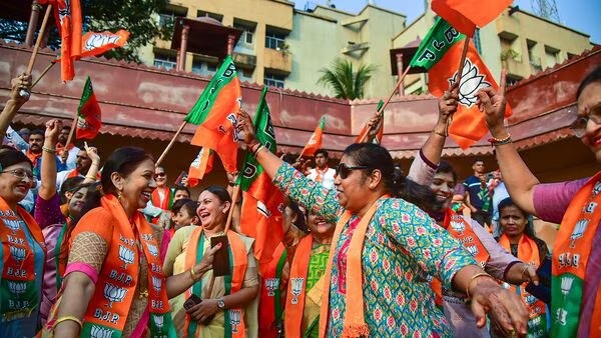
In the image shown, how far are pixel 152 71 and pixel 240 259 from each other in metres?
7.27

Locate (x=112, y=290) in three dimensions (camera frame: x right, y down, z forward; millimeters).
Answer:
(-875, 567, 2191)

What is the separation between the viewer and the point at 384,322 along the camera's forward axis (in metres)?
1.88

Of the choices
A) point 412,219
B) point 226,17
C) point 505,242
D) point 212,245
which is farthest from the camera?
point 226,17

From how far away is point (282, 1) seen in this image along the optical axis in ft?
75.2

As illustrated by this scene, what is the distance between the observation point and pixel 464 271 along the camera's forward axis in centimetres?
154

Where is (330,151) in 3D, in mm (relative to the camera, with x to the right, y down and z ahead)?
(651, -386, 10367)

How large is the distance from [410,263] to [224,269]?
1.39 metres

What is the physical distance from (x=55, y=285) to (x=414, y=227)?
8.12 ft

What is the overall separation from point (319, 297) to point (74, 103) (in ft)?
24.1

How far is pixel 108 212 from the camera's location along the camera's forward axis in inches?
90.3

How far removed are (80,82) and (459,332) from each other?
8.42 m

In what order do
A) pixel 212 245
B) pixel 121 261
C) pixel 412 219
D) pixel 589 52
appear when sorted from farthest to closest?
pixel 589 52 > pixel 212 245 > pixel 121 261 > pixel 412 219

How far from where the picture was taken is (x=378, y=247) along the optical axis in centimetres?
196

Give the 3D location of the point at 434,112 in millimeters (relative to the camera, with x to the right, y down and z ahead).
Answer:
(3037, -1285, 10680)

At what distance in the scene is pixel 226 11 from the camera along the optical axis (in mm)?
21922

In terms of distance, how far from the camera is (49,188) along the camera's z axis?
3238mm

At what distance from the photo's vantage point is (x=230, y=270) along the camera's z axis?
344 centimetres

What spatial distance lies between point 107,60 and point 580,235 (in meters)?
9.58

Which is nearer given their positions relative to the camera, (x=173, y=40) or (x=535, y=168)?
(x=535, y=168)

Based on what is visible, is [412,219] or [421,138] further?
[421,138]

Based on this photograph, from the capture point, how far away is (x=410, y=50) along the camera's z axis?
13219 mm

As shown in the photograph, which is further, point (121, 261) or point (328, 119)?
point (328, 119)
